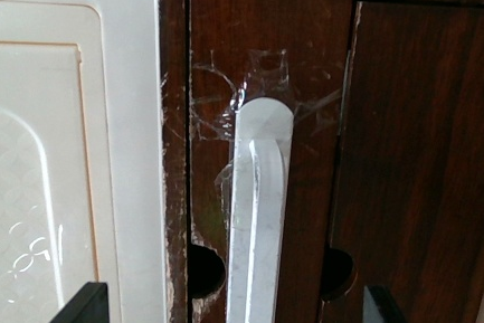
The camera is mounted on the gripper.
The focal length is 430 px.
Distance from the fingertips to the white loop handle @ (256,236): 4.7 cm.
